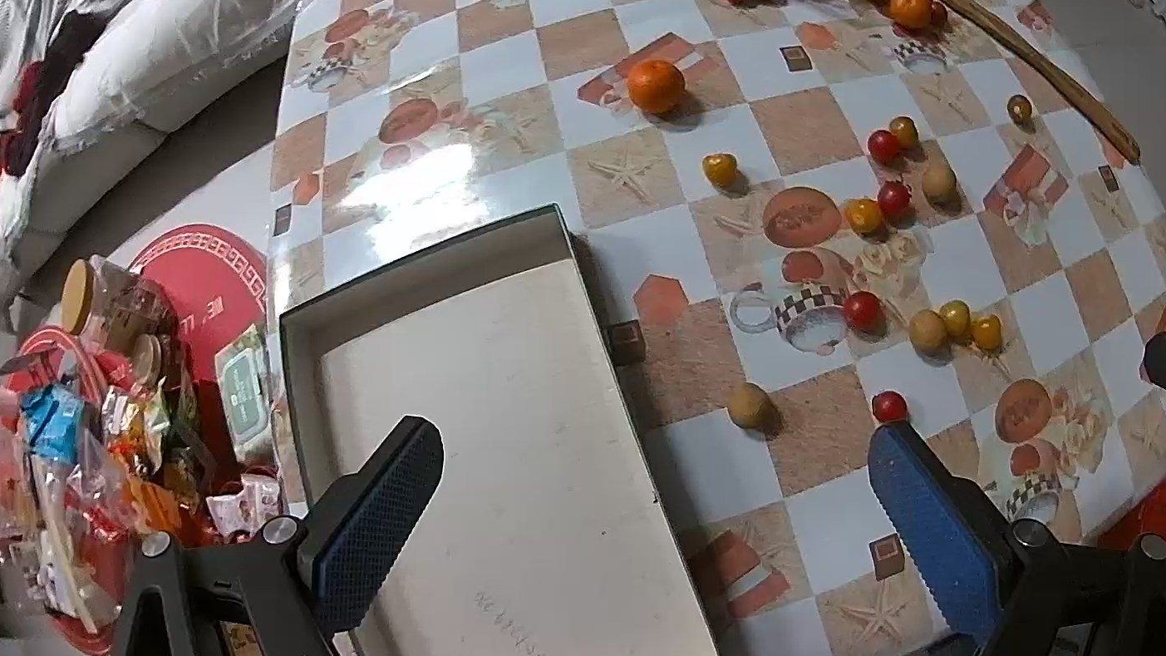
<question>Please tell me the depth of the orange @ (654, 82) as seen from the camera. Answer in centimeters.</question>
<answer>About 32.0 centimeters.</answer>
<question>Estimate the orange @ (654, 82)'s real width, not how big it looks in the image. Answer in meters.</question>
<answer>About 0.039 meters.</answer>
